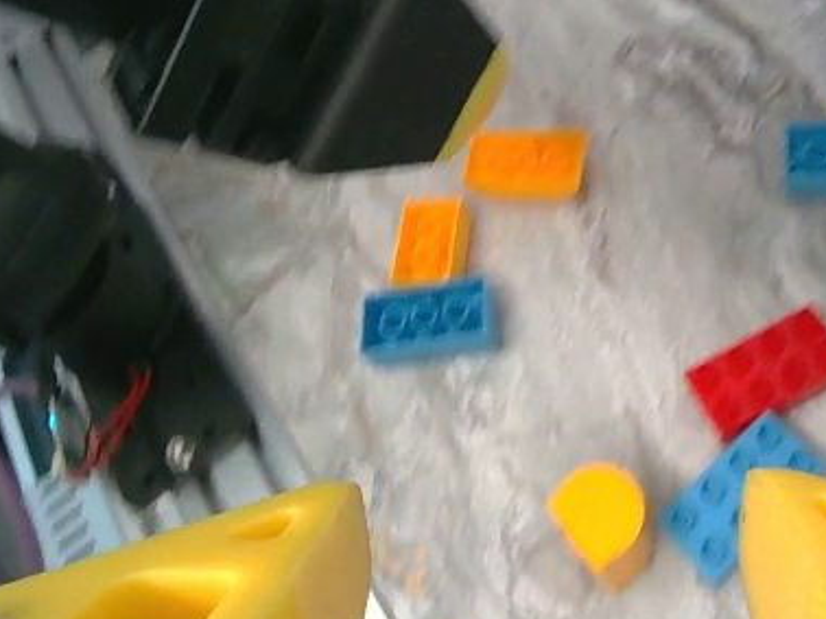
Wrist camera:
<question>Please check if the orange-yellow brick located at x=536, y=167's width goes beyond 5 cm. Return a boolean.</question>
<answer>False</answer>
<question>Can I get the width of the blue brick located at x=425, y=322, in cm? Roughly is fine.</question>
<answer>About 3 cm</answer>
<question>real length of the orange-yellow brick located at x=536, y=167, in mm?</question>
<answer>About 63 mm</answer>
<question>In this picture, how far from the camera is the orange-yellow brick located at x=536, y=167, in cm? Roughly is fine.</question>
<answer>About 44 cm</answer>
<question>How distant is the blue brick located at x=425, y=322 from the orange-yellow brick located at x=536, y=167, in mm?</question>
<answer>About 97 mm</answer>
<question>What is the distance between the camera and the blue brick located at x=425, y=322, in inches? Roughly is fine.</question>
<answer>About 16 in</answer>
